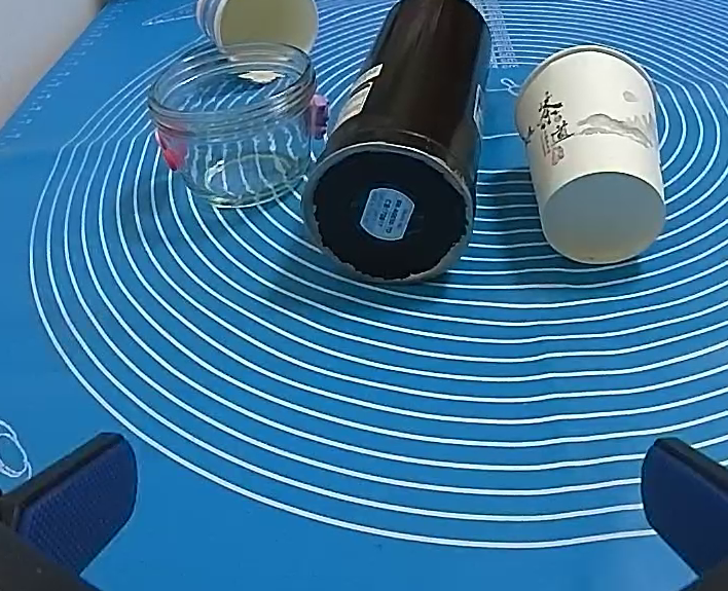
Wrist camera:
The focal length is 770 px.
1. Depth reading at the spot at pixel (130, 13)? No need to be exact. Spell it out.
sixty-five centimetres
2. Depth reading at the spot at pixel (31, 317)? No need to be exact. Spell it out.
thirty-three centimetres
3. Depth reading at the spot at pixel (397, 315)? No need to be exact. Spell it out.
thirty-one centimetres
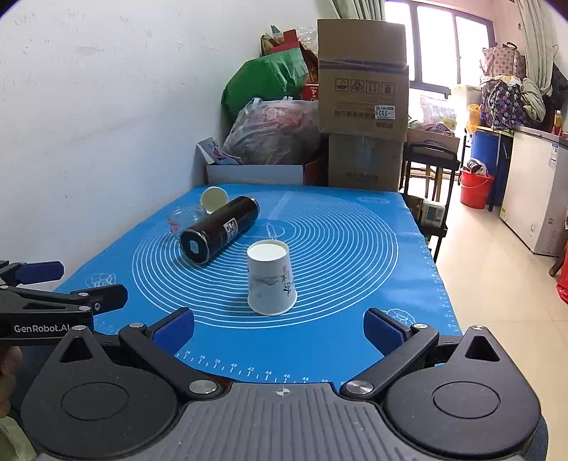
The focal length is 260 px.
4. Depth reading at the spot at pixel (298, 41)? No need to be exact. Spell it out.
one hundred ten centimetres
5. Depth reading at the spot at pixel (242, 366)? No need to be exact. Spell it out.
twenty-six centimetres
6. Depth reading at the spot at pixel (238, 169)? No need to be exact. Spell it out.
eighty-eight centimetres
